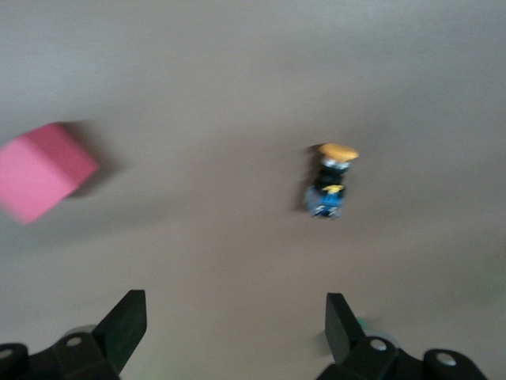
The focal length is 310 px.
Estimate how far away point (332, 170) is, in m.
0.328
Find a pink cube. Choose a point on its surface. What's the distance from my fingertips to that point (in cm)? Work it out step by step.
Where the fingertips would meet: at (236, 309), depth ≈ 16.4 cm
Pink cube: at (39, 181), depth ≈ 26.2 cm
Forward = object depth - fingertip depth = 26.2 - 16.4 = 9.8 cm
Right of the fingertips ≈ -17.6 cm
Down from the fingertips ≈ -7.2 cm
Straight-line distance = sqrt(forward^2 + right^2 + down^2) = sqrt(9.8^2 + (-17.6)^2 + (-7.2)^2) = 21.4 cm
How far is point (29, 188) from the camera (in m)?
0.263
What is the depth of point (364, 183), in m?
0.372
